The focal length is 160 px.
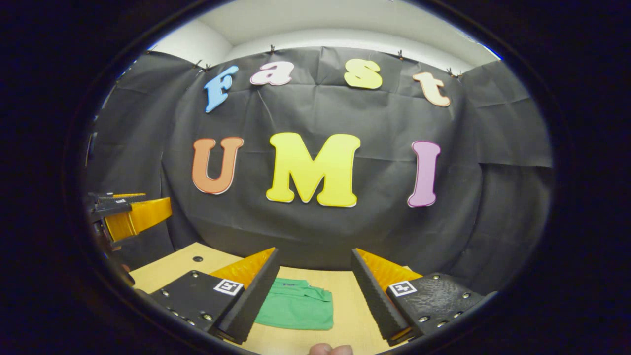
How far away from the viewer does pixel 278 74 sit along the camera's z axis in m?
0.63

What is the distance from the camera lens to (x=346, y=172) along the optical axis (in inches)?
23.16

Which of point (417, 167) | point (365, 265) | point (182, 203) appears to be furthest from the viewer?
point (182, 203)

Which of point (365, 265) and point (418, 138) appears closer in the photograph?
point (365, 265)

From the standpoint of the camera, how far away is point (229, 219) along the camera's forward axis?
2.017ft

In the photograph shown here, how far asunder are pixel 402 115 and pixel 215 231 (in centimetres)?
108.8

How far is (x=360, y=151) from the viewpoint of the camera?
59.0 centimetres

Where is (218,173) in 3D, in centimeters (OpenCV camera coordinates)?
(-44.6, -4.1, 62.2)

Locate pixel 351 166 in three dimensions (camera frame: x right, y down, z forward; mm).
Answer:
(133, -64, 588)

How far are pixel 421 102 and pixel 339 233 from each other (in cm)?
82.9

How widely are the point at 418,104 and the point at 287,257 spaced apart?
104.2 centimetres

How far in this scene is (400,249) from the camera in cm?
58.0

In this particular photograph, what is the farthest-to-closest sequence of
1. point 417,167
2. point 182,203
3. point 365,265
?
point 182,203 > point 417,167 > point 365,265

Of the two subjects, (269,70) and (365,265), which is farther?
(269,70)

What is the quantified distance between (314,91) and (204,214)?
0.85 metres

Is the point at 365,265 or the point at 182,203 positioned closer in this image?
the point at 365,265

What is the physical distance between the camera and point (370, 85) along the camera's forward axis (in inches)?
24.30

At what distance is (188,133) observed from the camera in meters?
0.62

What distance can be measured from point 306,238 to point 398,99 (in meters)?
0.84

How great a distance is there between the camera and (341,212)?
0.59 m

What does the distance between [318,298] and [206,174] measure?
2.502 ft

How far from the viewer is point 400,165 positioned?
569 millimetres

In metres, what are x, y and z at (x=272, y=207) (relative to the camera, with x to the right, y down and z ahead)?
(-0.173, 0.118, 0.605)
